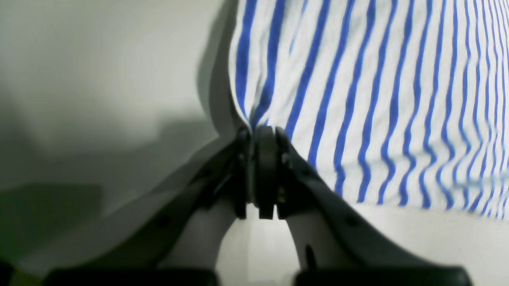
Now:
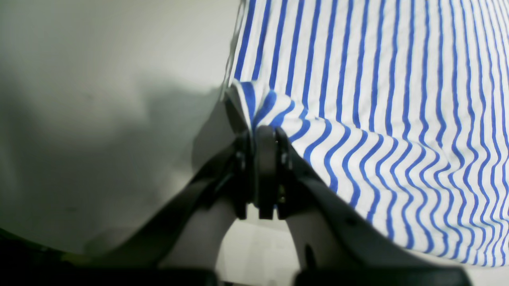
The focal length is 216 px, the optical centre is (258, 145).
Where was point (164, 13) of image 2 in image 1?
out of view
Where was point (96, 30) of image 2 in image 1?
out of view
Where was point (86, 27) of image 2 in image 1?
out of view
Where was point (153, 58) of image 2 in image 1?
out of view
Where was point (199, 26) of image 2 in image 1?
out of view
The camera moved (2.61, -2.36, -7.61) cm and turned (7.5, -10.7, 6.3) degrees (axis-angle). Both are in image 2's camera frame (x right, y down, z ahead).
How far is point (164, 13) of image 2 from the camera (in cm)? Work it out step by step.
In image 1: out of view, so can't triangulate
Estimated depth ~ 20.6 cm
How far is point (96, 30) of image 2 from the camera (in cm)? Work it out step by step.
In image 1: out of view, so can't triangulate
Estimated depth ~ 19.6 cm
